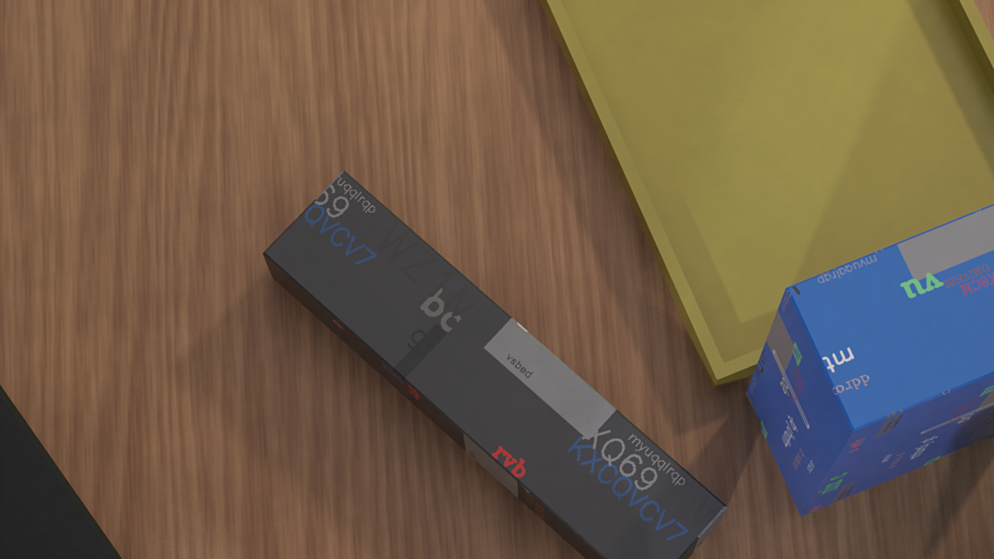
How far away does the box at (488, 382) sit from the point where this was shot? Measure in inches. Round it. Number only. 37
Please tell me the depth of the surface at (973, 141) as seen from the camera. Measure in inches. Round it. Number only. 39
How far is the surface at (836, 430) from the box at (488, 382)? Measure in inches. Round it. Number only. 7
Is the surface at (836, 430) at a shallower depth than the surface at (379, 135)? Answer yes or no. Yes
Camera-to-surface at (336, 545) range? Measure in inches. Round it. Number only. 37
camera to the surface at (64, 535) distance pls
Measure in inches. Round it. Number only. 37
